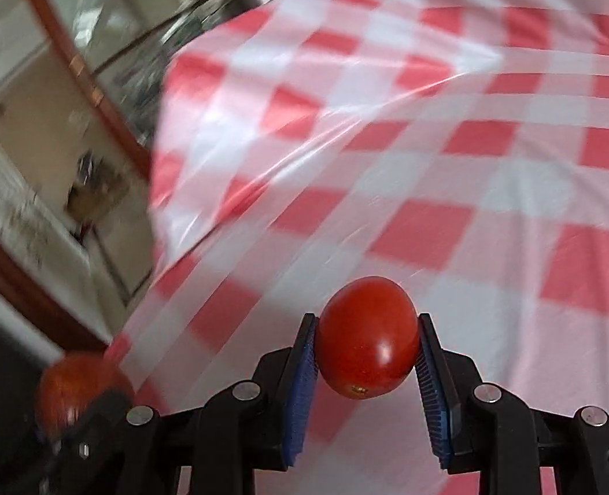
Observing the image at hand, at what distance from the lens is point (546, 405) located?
0.365 feet

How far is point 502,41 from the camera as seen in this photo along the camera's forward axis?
0.330 metres

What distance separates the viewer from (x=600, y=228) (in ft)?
0.478

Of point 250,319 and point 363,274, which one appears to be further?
point 250,319

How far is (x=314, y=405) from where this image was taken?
0.570 feet

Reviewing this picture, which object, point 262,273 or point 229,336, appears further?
point 262,273

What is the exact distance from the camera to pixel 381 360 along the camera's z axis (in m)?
0.095

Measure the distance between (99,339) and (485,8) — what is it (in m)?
1.682

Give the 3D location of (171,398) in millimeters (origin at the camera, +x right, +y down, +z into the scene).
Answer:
(-101, 109, 232)

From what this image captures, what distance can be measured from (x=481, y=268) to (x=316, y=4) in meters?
0.382

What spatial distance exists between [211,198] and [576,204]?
1.046ft

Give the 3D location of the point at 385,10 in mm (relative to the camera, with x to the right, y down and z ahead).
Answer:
(91, -304, 373)

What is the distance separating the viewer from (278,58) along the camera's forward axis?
33.9 centimetres

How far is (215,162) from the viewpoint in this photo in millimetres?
356

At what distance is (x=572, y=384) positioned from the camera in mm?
109

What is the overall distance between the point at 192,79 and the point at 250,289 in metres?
0.228

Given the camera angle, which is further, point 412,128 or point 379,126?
point 379,126

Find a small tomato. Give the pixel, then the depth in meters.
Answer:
(367,336), 0.098 meters
